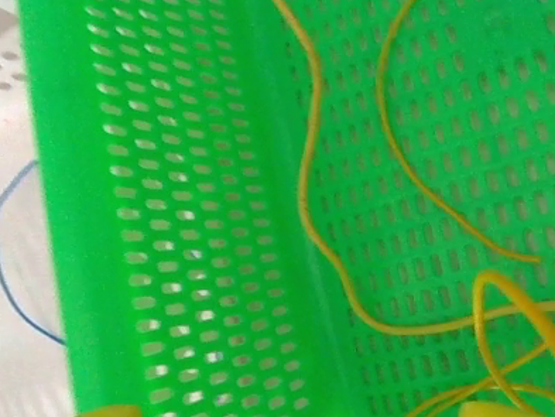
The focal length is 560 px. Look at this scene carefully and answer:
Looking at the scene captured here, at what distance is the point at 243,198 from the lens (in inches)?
8.62

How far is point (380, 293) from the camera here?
21.3cm

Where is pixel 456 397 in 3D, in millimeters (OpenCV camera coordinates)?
(63, 67, 192)

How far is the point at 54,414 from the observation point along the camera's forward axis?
1.047 ft

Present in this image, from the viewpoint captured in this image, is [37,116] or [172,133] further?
[172,133]

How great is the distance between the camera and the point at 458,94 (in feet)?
0.67

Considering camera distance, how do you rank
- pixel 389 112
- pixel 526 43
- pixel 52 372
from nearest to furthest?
pixel 526 43
pixel 389 112
pixel 52 372

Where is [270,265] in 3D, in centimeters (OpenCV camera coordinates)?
(-0.3, 2.2, 21.8)

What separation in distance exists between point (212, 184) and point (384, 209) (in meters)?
0.07

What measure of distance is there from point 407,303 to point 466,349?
2.7 centimetres

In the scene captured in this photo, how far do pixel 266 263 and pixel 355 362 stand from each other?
5.2 centimetres

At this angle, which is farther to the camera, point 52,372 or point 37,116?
point 52,372

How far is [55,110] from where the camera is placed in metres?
0.18

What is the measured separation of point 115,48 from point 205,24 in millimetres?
50

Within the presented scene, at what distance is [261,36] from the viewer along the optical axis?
0.799 ft

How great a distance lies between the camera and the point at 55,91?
0.18 metres

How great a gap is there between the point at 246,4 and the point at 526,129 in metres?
0.13

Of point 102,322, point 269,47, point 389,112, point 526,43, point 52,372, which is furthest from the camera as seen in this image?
point 52,372

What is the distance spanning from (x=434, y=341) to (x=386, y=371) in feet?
0.07

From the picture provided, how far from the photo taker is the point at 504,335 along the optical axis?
18.9 centimetres

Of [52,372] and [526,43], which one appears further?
[52,372]

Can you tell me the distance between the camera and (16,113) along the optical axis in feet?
1.11

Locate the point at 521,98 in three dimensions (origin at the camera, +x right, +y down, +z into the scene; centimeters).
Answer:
(8.5, -3.8, 19.1)
